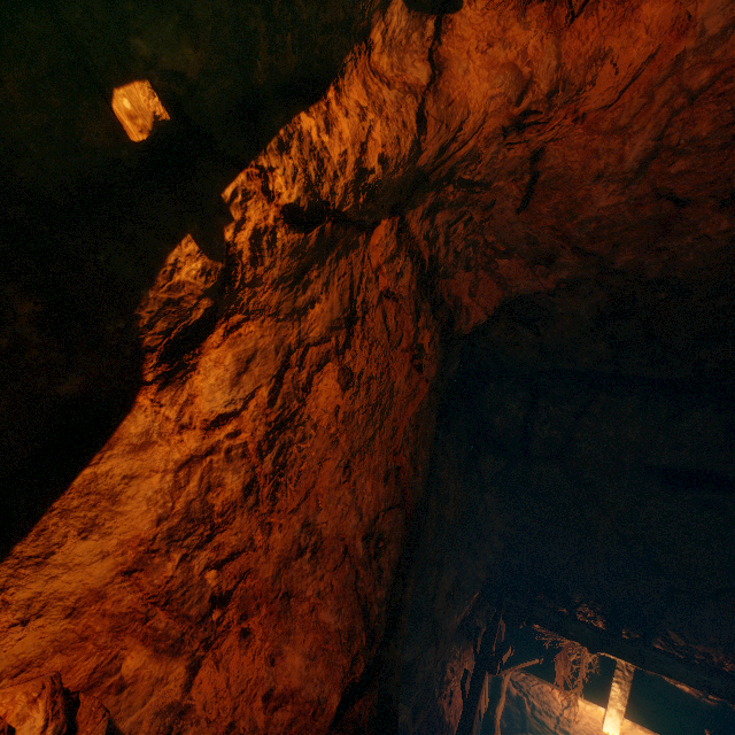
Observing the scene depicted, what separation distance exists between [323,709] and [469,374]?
481 centimetres

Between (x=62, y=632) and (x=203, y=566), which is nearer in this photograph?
(x=62, y=632)

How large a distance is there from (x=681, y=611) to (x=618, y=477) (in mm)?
2798

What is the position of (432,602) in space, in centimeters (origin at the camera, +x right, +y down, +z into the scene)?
(98, 355, 555)

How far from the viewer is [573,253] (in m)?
3.72

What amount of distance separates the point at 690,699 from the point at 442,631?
510 centimetres

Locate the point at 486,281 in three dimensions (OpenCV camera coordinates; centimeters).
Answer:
(135, -97, 416)

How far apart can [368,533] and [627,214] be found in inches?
142

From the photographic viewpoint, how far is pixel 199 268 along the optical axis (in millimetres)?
1727

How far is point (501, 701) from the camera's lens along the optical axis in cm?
780

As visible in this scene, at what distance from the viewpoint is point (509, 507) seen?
6.83 metres

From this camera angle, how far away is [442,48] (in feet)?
8.41

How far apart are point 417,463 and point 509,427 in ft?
9.47

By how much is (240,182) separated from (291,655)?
2.73 meters

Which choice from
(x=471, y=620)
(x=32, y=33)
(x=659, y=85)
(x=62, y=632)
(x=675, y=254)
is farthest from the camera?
(x=471, y=620)

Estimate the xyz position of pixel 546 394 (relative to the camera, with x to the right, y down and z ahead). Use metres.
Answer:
(2.71, 0.41, 5.58)

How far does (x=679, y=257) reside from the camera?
338cm

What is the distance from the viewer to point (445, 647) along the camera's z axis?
18.8 ft

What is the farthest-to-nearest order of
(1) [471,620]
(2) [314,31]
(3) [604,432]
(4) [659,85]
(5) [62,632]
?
(1) [471,620] → (3) [604,432] → (4) [659,85] → (2) [314,31] → (5) [62,632]

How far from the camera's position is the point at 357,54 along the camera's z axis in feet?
7.48

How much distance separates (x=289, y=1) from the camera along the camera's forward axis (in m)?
1.73

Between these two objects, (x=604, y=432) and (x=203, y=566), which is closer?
(x=203, y=566)

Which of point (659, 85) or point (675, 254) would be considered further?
point (675, 254)
